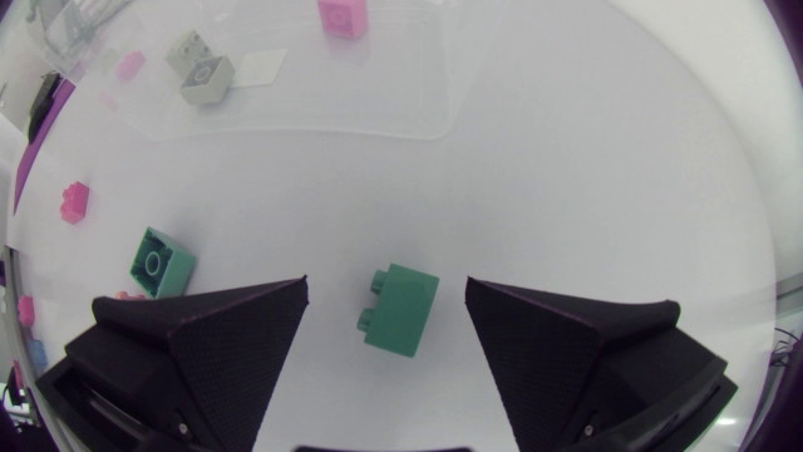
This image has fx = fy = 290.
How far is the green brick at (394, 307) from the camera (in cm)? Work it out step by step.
True size ≈ 2.0 cm
Endpoints: (375, 301), (426, 318)
Size in the image = √((426 − 375)² + (318 − 301)²) = 54 px
Distance = focal length × true size ÷ size in the image = 290 × 2.0 ÷ 54 = 10.7 cm
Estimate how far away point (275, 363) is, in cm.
7.6
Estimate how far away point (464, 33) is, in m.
0.193
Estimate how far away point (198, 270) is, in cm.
13.4
